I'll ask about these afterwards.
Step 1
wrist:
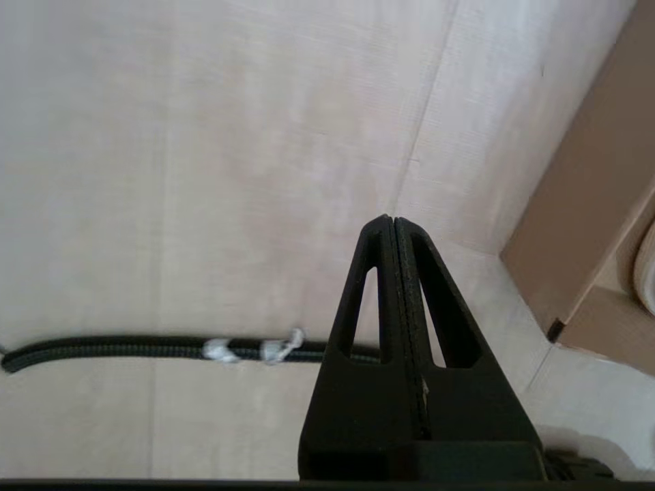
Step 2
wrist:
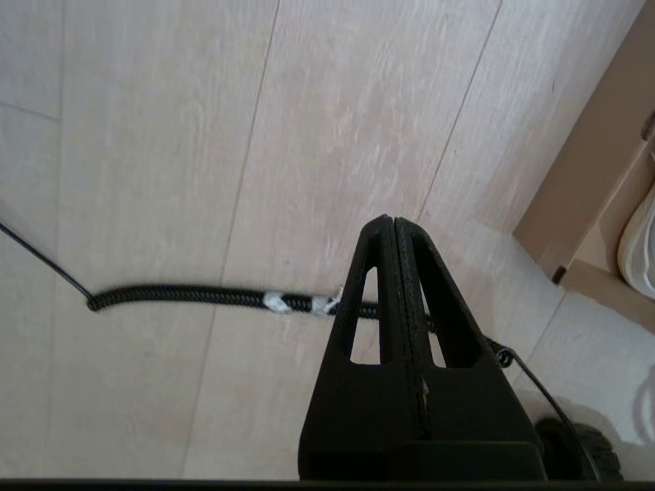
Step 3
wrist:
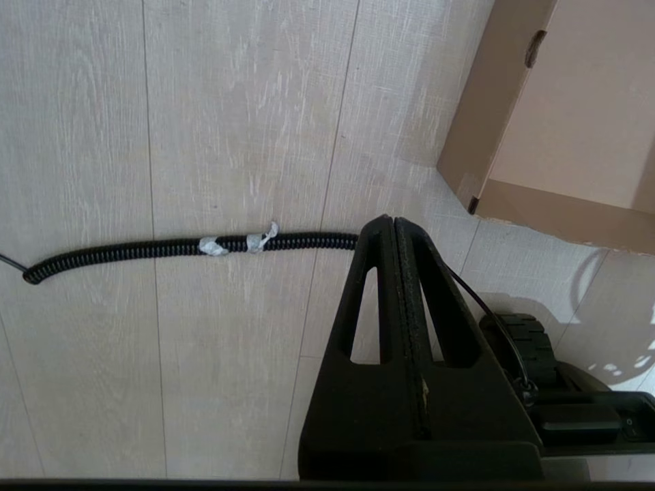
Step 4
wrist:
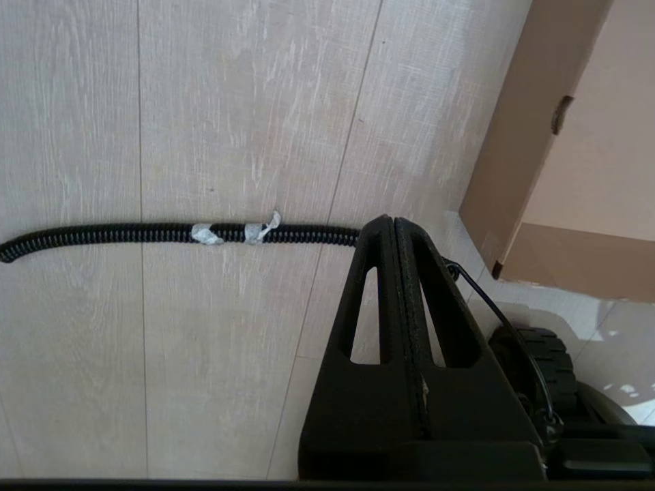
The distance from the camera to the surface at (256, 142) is 0.461 meters.
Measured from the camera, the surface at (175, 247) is 0.527 meters away.
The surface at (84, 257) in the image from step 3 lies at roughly 0.562 meters from the camera.
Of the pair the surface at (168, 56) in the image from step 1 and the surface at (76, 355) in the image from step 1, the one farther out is the surface at (76, 355) in the image from step 1.
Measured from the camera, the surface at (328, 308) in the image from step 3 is 0.628 meters away.
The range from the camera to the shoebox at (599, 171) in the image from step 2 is 0.390 meters.
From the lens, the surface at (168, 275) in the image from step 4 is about 0.549 meters away.
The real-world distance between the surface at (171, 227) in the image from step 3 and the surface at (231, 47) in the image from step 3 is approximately 0.226 meters.
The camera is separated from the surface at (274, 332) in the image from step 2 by 0.577 meters.
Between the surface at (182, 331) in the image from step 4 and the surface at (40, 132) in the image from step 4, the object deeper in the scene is the surface at (182, 331) in the image from step 4.
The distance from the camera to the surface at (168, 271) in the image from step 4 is 0.545 meters.
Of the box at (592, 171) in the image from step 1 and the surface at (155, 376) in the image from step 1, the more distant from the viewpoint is the surface at (155, 376) in the image from step 1.
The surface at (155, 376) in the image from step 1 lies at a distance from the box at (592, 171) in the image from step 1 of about 0.469 meters.
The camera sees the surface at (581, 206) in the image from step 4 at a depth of 0.488 meters.
